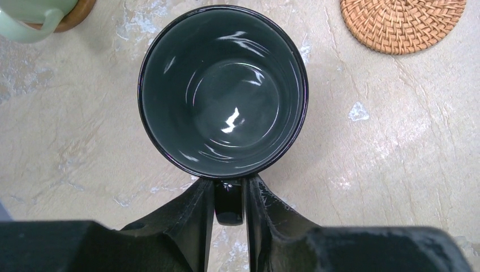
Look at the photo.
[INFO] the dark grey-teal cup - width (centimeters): 9
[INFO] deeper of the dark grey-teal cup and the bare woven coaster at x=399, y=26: bare woven coaster
